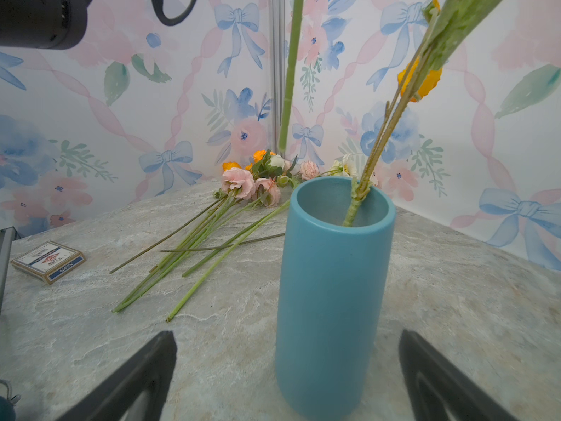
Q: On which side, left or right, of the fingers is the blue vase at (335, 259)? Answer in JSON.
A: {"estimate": "right"}
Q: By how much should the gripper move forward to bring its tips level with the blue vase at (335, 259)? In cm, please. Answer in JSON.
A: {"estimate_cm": 5.4}
